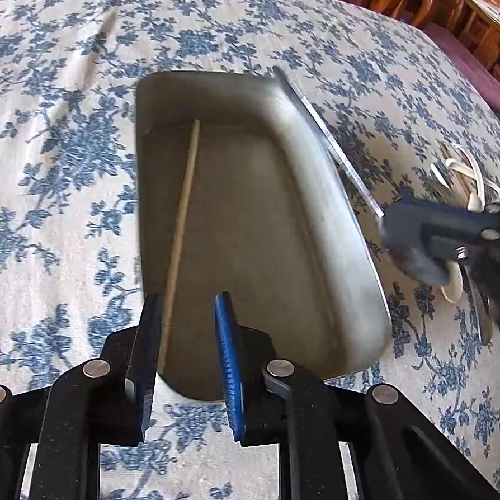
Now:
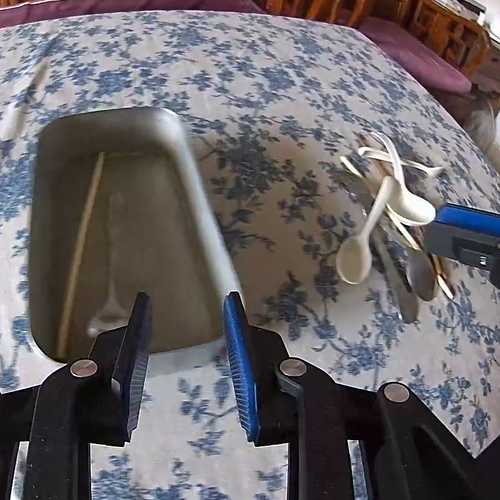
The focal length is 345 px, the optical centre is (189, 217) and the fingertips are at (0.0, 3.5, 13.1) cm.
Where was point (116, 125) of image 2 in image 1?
[218, 90]
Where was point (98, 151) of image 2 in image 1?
[192, 119]
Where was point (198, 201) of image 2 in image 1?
[325, 192]
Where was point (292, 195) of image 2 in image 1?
[393, 199]
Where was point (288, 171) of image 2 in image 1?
[387, 172]
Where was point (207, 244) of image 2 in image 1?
[333, 245]
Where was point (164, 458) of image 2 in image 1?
[268, 487]
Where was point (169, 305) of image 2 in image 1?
[280, 314]
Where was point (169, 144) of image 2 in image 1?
[282, 121]
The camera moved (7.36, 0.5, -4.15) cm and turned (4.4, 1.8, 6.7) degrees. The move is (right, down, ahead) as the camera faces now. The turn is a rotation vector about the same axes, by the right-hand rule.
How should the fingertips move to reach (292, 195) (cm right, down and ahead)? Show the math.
Match in image 1: (393, 199)
Lens distortion: too large to triangulate
Depth ≈ 31.7 cm
Right of the camera ≈ 9.9 cm
Down from the camera ≈ -2.1 cm
Offset = (right, down, depth) − fingertips = (9.9, -2.1, 31.7) − (0.0, 3.5, 13.1) = (9.9, -5.6, 18.6) cm
Between the fingers? no
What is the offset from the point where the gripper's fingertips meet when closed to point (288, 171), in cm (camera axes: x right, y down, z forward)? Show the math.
Match in image 1: (387, 172)
Lens distortion: too large to triangulate
Depth ≈ 33.7 cm
Right of the camera ≈ 10.0 cm
Down from the camera ≈ -4.7 cm
Offset = (right, down, depth) − fingertips = (10.0, -4.7, 33.7) − (0.0, 3.5, 13.1) = (10.0, -8.2, 20.6) cm
Between the fingers? no
